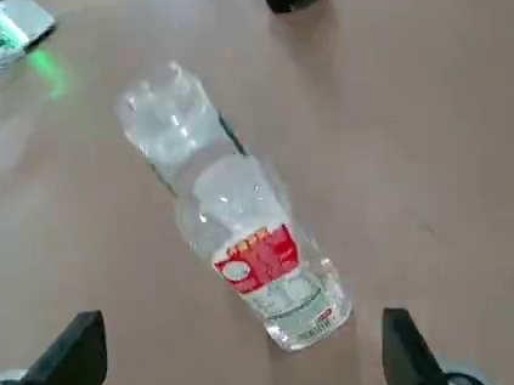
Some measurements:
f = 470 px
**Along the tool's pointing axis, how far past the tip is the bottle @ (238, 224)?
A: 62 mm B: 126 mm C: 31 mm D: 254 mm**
A

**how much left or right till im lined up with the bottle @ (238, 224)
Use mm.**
left: 8 mm

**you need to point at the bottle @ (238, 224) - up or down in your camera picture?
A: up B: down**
A

